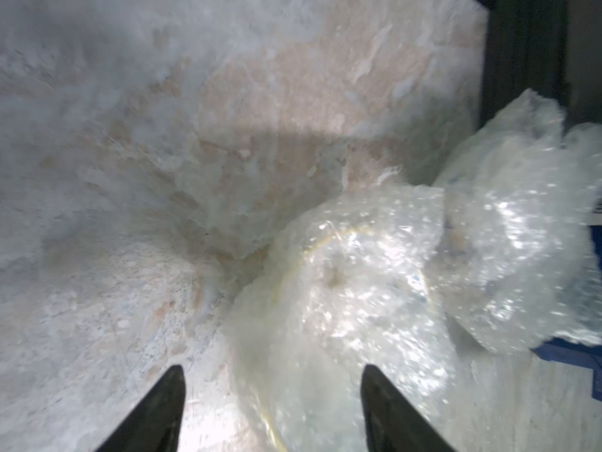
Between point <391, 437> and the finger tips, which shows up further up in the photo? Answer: the finger tips
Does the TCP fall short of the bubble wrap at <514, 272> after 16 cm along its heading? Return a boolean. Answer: false
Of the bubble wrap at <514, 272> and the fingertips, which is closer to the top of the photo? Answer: the bubble wrap at <514, 272>
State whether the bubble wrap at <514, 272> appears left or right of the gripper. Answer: right
